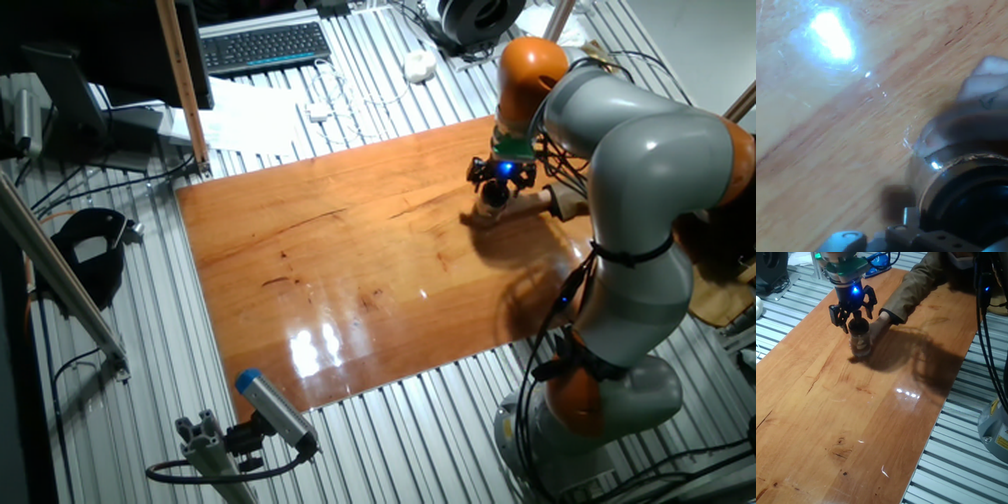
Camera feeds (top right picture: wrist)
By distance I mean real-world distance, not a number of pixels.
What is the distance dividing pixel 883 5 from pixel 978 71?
0.077 m

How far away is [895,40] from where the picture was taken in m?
0.289

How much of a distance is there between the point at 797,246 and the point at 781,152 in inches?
2.59

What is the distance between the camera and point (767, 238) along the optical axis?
305 mm

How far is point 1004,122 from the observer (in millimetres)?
265

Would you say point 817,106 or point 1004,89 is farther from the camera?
point 817,106

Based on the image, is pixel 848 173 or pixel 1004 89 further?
pixel 848 173

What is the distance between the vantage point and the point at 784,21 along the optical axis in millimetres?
288

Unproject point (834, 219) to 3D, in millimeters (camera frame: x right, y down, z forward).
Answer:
(-33, 64, 304)

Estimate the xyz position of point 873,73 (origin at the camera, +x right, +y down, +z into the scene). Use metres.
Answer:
(-0.006, -0.036, 0.292)

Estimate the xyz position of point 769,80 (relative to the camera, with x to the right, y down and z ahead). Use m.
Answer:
(-0.074, -0.030, 0.292)

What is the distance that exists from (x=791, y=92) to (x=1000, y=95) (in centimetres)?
13.6

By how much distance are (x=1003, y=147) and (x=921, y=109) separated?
6.1cm

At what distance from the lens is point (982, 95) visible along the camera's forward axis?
0.900ft

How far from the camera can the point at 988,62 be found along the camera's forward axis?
0.929 ft

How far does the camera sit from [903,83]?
293mm

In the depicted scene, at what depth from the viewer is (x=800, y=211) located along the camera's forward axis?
0.303 meters

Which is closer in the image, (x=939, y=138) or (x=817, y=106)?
(x=939, y=138)

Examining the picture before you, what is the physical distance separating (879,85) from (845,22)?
0.155 ft

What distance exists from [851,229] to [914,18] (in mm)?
151

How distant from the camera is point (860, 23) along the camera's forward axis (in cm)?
28.8
